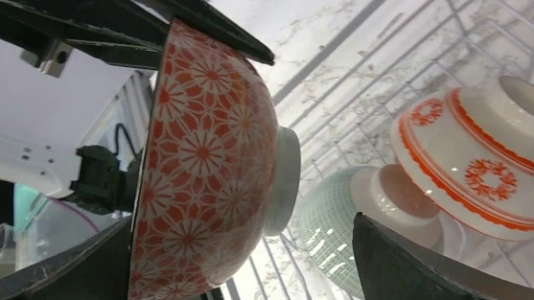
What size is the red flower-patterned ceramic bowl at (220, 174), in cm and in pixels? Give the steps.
True size ≈ 8.5 cm
Edge pixels: (198, 294), (241, 56)
Size in pixels = √((241 − 198)² + (294 − 56)²) = 242 px
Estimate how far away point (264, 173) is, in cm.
12.3
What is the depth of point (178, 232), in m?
0.108
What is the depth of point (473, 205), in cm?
20.7
